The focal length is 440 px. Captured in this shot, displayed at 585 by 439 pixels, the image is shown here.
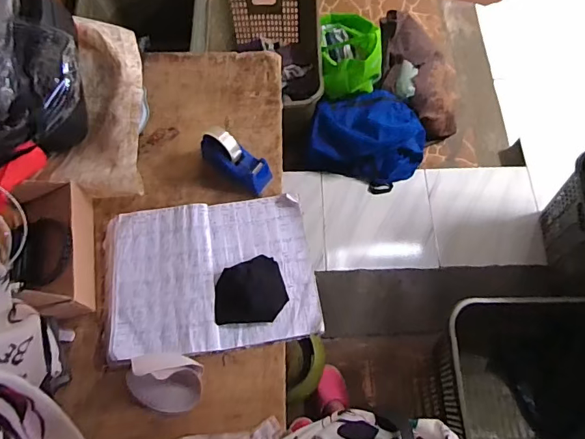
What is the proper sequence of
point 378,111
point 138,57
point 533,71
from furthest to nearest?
point 533,71
point 378,111
point 138,57

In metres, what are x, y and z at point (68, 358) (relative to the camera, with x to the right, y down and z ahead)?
(-0.437, 0.271, 0.863)

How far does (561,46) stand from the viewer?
1976 millimetres

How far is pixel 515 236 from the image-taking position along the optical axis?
1.520 meters

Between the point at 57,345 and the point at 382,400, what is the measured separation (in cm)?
97.8

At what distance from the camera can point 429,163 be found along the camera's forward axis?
1776 millimetres

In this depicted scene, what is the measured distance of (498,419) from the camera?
53.34 inches

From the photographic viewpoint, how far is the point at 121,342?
2.804 ft

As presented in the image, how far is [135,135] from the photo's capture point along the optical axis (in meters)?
0.925

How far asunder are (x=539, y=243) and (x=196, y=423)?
1.270 m

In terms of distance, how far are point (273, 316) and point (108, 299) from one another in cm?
34.1

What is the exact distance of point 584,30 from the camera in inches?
78.04

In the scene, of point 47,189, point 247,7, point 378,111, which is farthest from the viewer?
point 247,7

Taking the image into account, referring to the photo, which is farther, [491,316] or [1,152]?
[491,316]

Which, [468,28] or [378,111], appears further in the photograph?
[468,28]

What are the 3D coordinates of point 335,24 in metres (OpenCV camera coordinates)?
(0.160, -0.724, 1.618)

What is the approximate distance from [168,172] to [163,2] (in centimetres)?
101.0

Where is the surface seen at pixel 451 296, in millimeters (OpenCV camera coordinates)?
(515, 248, 1401)

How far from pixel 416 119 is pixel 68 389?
1.325 metres

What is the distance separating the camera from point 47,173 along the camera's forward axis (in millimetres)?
954

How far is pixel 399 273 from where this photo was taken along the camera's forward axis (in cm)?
146.8

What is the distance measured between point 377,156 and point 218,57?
2.313 feet

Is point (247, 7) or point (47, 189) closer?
point (47, 189)
